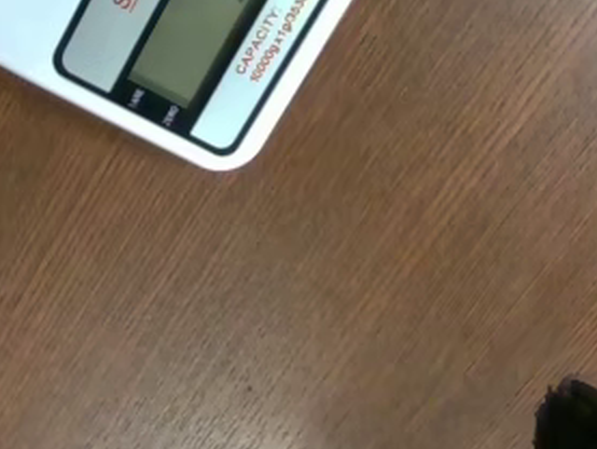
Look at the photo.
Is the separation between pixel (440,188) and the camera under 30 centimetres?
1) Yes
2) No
1
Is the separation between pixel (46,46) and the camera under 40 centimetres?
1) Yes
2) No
1
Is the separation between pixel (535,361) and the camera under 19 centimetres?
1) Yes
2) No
2
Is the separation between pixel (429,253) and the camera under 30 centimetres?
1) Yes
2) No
1
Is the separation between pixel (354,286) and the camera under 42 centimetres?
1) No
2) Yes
2
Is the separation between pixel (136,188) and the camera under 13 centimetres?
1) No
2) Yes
1
